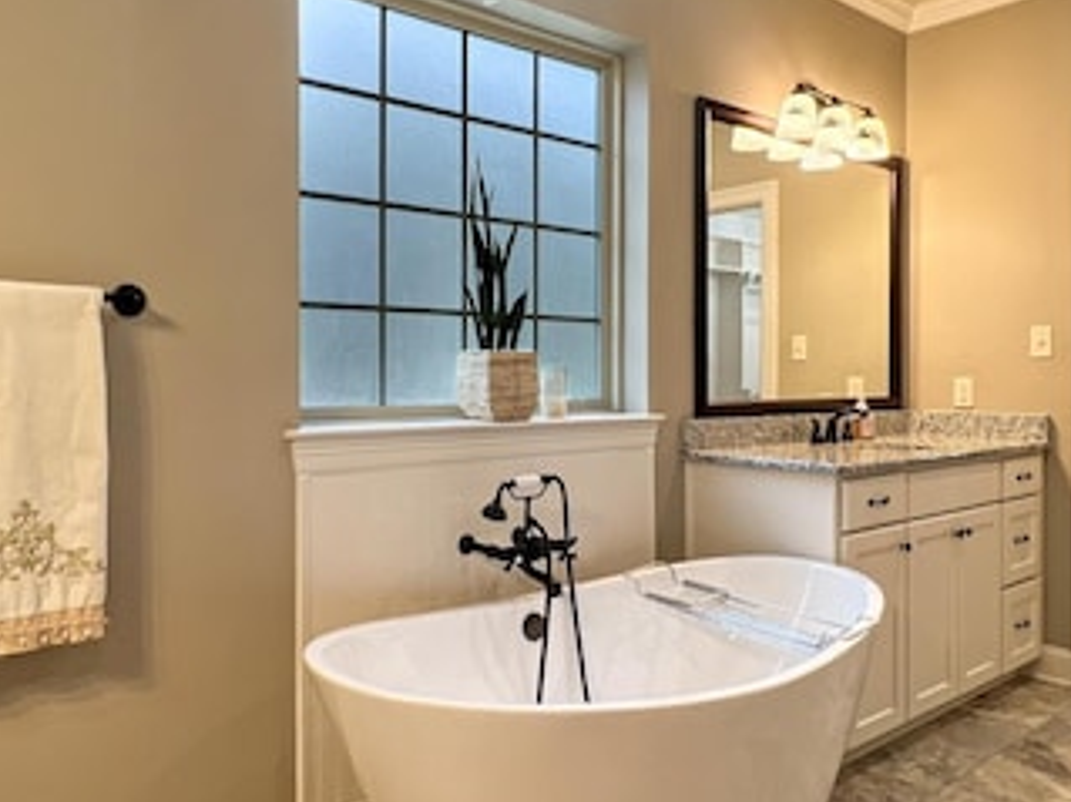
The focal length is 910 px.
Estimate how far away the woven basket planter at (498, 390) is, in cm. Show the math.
Edge pixels: (455, 384), (540, 384)
Physical span ≈ 22.1 cm
Span in pixels = 540 - 455 = 85 px
Distance from the camera = focal length * physical span / span in pixels = 910 * 22.1 / 85 = 236.6 cm
